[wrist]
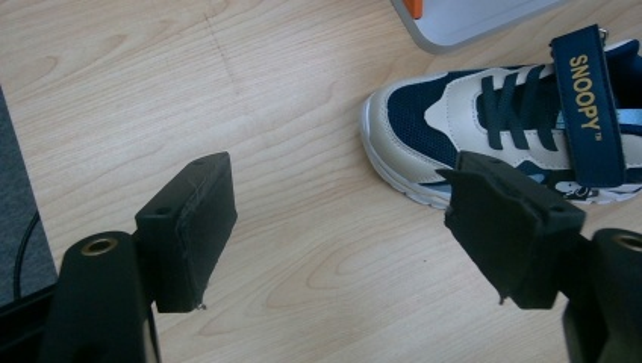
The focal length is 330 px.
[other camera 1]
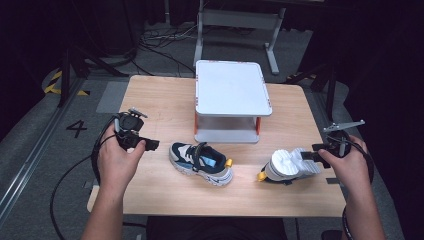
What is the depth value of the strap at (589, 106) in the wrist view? 0.165 meters
